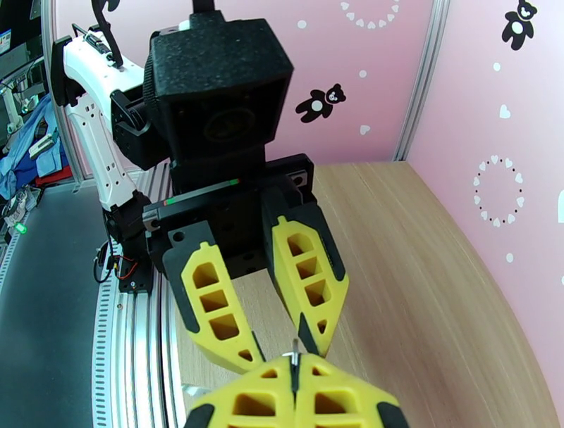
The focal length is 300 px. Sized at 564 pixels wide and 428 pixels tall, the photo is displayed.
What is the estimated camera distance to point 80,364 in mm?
351

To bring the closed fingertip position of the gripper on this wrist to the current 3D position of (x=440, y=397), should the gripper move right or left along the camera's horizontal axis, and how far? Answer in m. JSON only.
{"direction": "right", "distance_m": 0.250}

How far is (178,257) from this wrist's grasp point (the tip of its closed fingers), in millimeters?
72

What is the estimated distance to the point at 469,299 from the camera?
53.8 cm

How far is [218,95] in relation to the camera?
81mm

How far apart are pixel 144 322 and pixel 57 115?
60.2 centimetres

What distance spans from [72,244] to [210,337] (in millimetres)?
624

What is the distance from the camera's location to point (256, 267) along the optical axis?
0.606 feet

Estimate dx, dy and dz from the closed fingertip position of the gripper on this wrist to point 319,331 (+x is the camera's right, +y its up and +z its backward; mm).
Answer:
(10, 1, -34)

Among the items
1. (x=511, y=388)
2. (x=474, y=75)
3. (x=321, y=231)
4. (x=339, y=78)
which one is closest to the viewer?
(x=321, y=231)

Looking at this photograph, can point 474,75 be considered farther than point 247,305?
Yes

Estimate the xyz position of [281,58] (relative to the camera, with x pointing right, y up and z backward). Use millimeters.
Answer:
(-3, 51, -81)

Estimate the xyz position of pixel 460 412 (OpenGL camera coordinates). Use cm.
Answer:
(29.0, -33.1, -36.0)

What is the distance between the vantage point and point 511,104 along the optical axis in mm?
485

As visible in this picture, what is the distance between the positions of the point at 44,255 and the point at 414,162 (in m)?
1.095

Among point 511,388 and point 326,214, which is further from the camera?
point 326,214

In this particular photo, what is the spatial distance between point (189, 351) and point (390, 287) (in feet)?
1.270

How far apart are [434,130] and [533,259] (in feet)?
1.583

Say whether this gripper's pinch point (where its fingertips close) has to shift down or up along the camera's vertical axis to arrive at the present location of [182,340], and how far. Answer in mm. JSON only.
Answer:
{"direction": "down", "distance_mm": 144}

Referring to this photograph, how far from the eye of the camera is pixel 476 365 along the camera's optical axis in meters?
0.426

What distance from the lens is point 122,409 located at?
1.050 feet

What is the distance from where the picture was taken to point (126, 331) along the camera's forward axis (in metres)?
0.421

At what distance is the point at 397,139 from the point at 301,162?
0.857 metres

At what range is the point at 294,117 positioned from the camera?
0.789 m

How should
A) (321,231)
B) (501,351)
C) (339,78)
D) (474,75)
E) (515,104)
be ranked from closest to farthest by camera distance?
1. (321,231)
2. (501,351)
3. (515,104)
4. (474,75)
5. (339,78)

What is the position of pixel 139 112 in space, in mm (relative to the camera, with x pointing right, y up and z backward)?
(-129, 92, -211)
